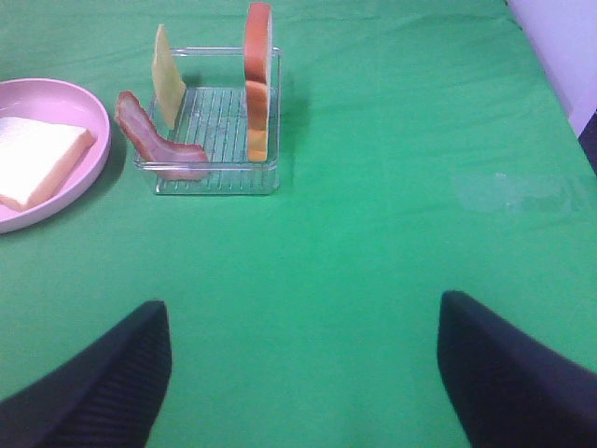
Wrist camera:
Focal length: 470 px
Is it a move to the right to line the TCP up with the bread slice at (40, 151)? no
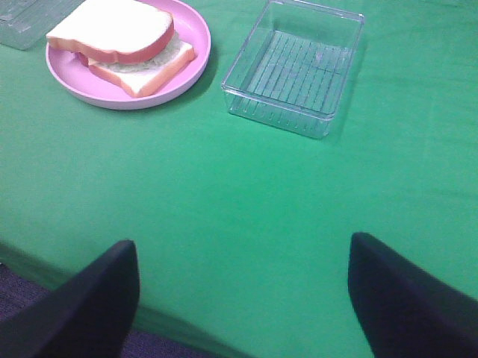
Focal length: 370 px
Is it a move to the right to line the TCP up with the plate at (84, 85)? no
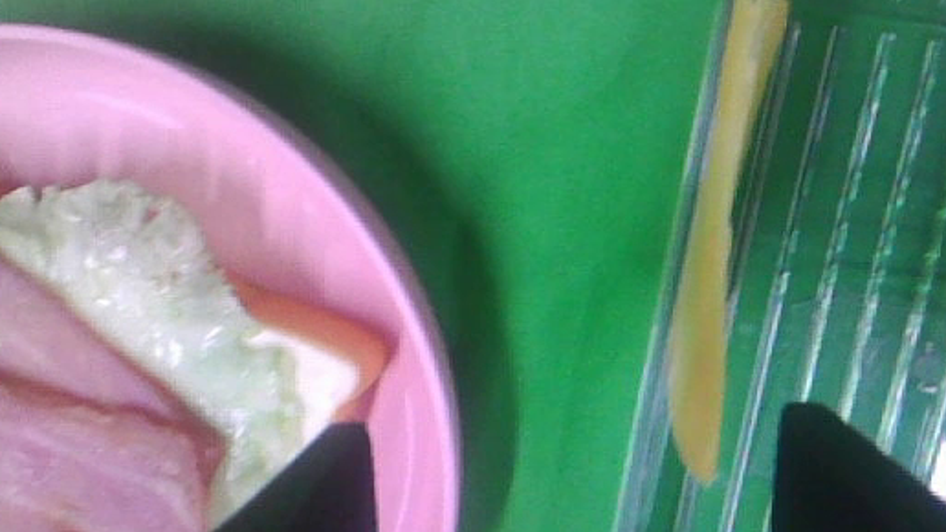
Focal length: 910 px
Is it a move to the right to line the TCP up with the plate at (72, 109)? no
